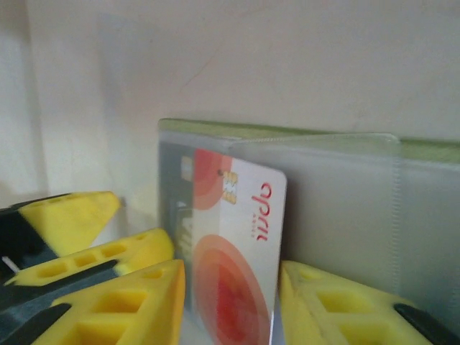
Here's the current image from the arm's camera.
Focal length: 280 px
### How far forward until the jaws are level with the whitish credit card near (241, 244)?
~0.5 inches

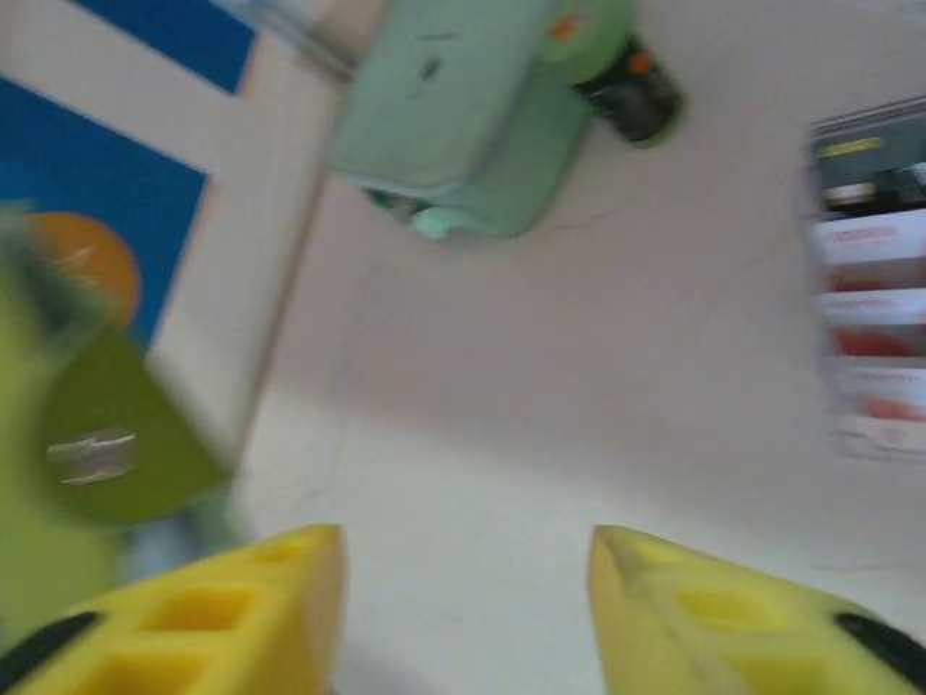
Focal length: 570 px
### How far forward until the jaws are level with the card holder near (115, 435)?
~0.9 inches

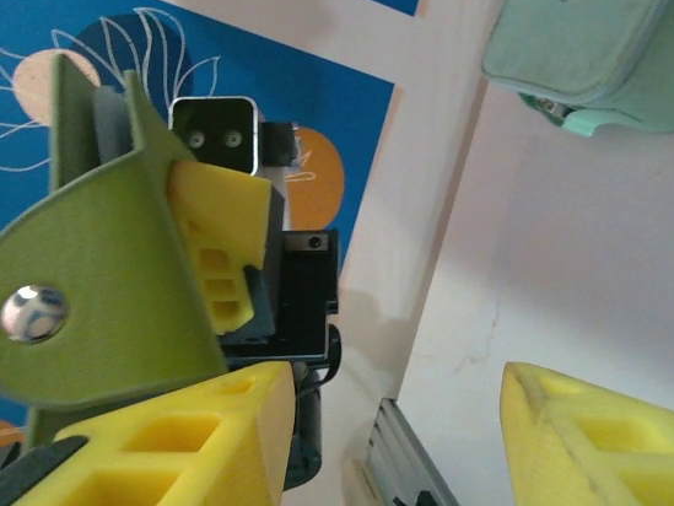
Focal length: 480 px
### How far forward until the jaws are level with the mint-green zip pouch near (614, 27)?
~11.7 inches

